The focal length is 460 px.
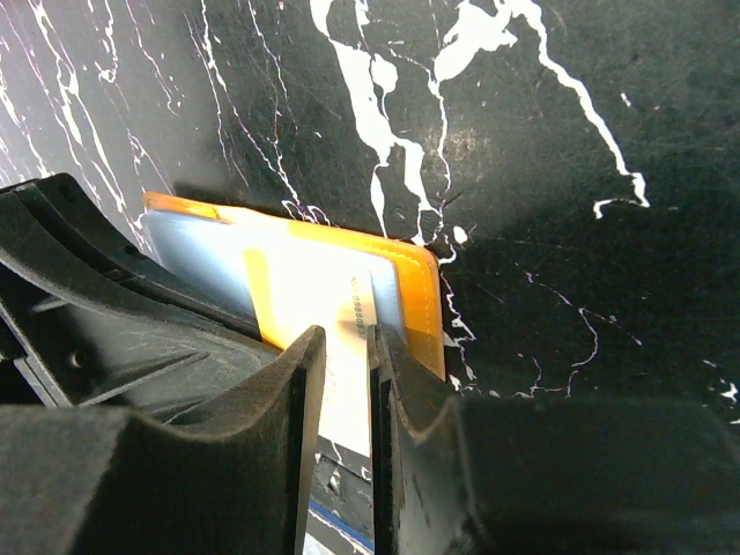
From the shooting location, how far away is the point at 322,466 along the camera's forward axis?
26.6 centimetres

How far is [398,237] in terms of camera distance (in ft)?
0.431

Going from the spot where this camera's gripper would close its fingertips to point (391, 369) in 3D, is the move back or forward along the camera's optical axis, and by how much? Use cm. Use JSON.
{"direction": "back", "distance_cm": 4.9}

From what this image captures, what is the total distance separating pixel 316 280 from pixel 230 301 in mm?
63

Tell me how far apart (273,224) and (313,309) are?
3.3 centimetres

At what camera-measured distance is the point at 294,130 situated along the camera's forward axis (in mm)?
137

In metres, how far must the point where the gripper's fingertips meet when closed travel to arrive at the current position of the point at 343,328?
0.007

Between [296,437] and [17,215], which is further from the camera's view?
[17,215]

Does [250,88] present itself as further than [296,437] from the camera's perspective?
Yes

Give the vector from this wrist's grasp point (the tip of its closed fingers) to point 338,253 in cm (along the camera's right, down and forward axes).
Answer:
(-0.2, -2.5, -0.9)

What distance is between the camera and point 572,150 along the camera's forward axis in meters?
0.089

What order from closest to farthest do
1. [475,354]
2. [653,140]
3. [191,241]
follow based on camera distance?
[653,140] < [475,354] < [191,241]

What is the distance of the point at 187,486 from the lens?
0.144ft

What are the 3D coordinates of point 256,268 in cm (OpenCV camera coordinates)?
(-4.3, -0.5, 17.1)

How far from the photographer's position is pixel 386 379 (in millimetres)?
97

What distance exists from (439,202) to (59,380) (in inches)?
5.70

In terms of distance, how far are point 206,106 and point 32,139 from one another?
0.234 m

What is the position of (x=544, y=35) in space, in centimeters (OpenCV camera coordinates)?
(3.2, -4.5, 8.2)

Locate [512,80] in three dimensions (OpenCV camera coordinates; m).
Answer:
(0.028, -0.040, 0.090)

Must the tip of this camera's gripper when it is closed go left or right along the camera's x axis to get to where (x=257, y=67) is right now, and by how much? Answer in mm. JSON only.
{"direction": "left", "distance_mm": 26}

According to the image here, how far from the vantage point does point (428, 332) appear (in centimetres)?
13.7

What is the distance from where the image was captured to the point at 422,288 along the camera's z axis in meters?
0.129

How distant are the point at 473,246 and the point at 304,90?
0.210 feet

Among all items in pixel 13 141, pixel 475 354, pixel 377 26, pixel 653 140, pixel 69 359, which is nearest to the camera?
pixel 653 140

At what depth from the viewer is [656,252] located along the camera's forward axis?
0.288ft

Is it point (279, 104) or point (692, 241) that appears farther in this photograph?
point (279, 104)

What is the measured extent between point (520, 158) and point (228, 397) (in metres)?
0.076
